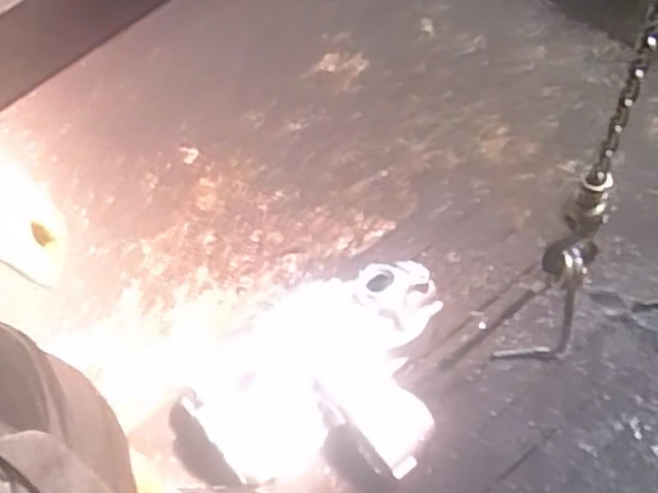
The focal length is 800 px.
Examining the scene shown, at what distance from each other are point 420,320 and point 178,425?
455 mm

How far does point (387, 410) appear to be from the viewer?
4.252 ft

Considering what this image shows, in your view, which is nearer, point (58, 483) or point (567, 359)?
point (58, 483)

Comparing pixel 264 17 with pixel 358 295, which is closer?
pixel 358 295

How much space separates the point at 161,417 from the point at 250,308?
0.45 metres

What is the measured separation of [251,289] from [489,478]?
714 mm

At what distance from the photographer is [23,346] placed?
61.6cm

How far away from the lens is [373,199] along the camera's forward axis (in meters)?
1.89

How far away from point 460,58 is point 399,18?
0.18 meters

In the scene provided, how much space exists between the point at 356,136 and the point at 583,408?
32.55 inches

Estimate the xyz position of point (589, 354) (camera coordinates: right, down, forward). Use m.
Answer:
(0.469, 0.196, 1.413)

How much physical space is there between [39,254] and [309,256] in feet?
3.79

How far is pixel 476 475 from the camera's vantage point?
1334 millimetres

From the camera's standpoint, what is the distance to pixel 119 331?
5.786 feet

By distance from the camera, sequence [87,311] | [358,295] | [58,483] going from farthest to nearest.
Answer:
[87,311]
[358,295]
[58,483]

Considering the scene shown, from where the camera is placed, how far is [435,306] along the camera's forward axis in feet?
4.54

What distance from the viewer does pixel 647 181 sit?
188.5 cm

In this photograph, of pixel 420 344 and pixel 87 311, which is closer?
pixel 420 344

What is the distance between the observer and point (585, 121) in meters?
1.91

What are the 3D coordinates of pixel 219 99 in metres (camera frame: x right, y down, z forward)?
(-0.268, -0.356, 2.001)

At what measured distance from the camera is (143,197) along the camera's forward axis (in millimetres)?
1919

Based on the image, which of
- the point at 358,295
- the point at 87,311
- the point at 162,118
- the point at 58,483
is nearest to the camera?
the point at 58,483

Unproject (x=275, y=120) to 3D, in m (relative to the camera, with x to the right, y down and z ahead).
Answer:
(-0.131, -0.303, 1.989)
